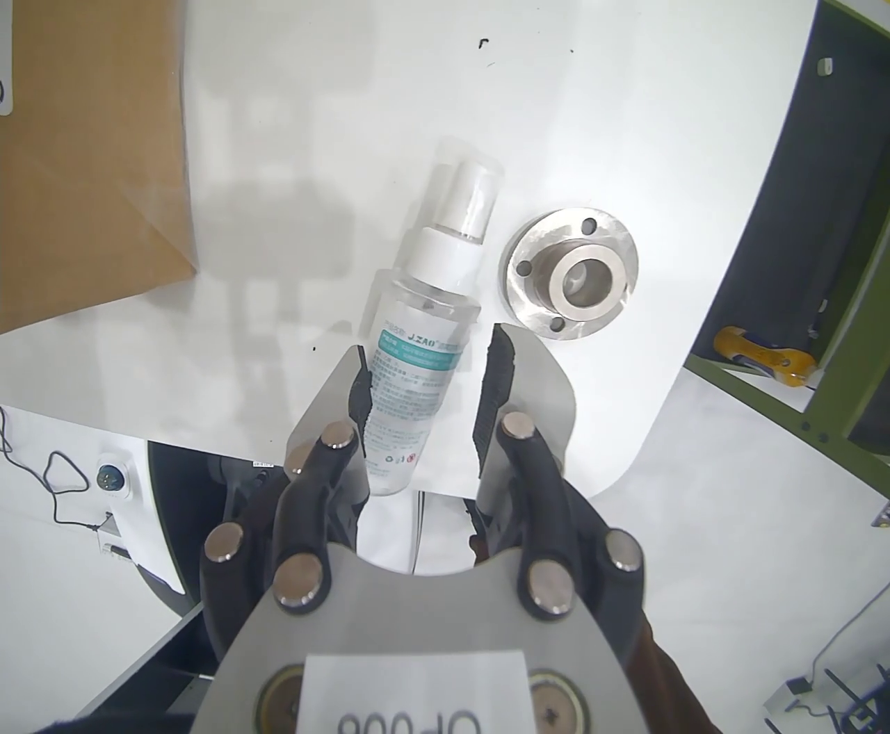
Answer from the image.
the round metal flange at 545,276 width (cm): 6.0
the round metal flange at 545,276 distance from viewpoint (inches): 5.2
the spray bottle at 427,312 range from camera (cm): 11.1
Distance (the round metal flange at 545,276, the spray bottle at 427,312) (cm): 5.5
